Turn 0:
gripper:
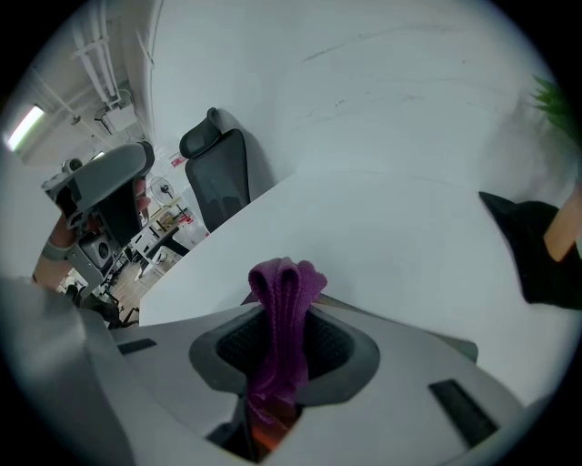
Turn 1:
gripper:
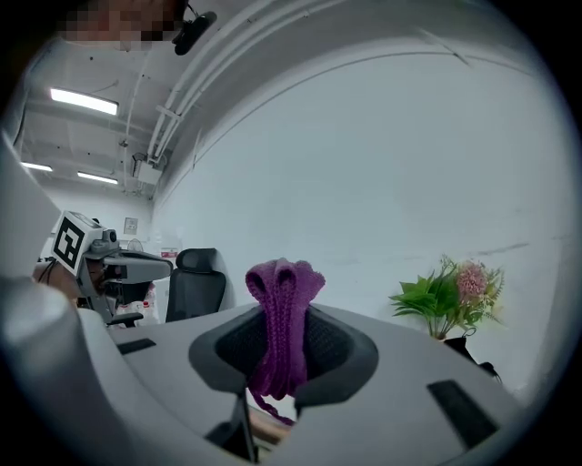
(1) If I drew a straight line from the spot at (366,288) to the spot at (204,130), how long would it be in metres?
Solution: Approx. 2.264 m.
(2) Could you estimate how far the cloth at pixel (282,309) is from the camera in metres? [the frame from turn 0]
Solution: Approx. 0.091 m.
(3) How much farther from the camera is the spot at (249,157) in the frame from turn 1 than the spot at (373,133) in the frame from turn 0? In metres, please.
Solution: 0.517 m.
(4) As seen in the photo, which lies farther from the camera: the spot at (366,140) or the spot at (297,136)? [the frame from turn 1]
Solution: The spot at (297,136).
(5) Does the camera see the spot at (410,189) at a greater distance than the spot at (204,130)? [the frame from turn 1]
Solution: No.
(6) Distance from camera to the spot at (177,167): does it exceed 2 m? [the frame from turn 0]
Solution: No.
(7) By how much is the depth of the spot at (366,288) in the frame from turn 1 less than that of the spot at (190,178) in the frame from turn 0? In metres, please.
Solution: 0.330 m.
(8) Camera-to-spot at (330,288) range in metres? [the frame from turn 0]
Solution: Approx. 0.135 m.
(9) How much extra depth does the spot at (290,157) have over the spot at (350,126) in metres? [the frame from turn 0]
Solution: Approx. 0.180 m.
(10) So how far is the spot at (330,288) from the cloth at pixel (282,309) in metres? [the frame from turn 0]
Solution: Approx. 0.065 m.
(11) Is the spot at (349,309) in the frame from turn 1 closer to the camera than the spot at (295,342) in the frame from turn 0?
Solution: No.
